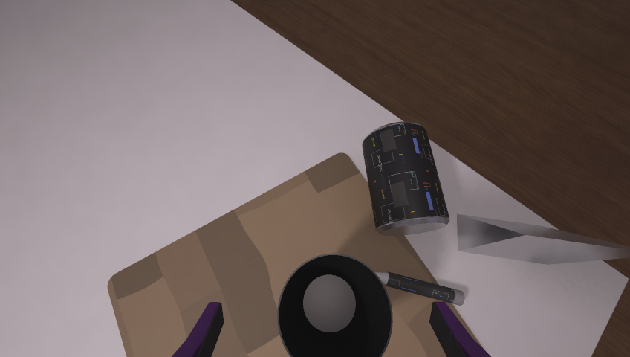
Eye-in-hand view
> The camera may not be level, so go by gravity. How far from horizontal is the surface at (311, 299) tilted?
0 deg.
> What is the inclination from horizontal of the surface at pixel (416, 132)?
22 deg.
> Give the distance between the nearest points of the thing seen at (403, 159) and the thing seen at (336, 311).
2.1 inches.
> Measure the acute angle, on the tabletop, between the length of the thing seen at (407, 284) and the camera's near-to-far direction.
73 deg.
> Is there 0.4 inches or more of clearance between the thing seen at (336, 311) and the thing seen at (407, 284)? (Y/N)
Y.
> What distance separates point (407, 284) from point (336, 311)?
3.1 inches.
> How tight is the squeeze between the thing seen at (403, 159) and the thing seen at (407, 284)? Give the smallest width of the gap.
1.5 inches.
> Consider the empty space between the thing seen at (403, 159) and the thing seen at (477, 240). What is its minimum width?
1.1 inches.
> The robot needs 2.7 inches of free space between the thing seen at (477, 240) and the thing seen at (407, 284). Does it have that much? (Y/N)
N.
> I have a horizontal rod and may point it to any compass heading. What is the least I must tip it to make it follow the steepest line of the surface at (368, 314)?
84 deg.
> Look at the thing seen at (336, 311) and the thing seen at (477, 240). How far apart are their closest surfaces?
4.6 inches.
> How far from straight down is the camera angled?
21 deg.
